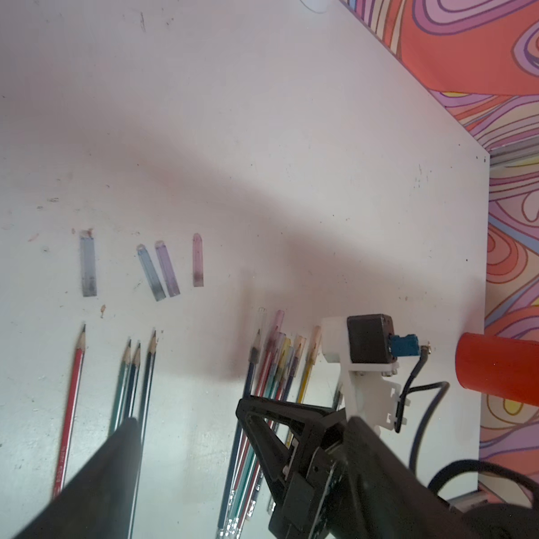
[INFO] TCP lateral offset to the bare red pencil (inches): left 5.2
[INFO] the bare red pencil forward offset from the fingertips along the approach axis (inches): 5.1
